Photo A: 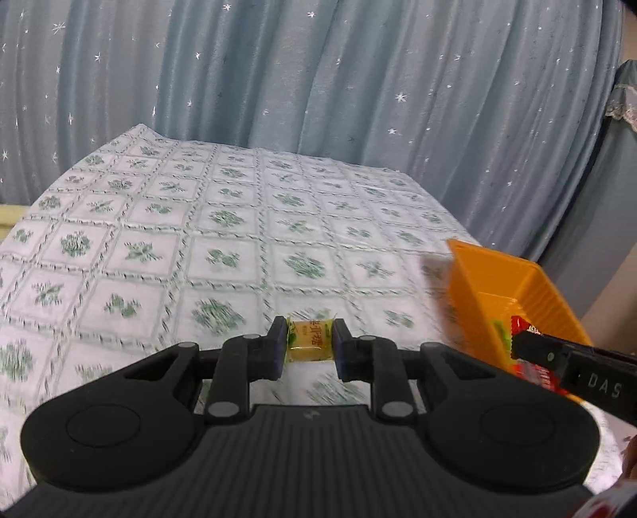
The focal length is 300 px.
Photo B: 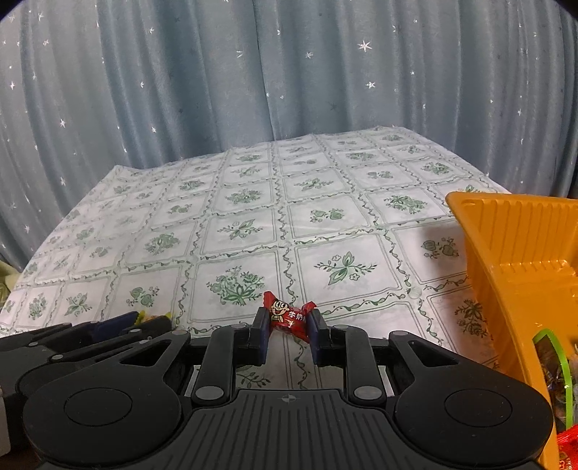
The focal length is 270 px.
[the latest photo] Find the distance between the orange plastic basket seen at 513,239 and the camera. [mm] 190
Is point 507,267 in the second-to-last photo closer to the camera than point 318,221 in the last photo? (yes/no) no
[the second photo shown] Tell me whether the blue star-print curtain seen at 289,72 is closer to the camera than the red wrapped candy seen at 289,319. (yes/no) no
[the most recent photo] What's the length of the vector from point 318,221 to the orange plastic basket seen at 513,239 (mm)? 211
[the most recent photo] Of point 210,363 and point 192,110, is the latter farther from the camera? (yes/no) yes
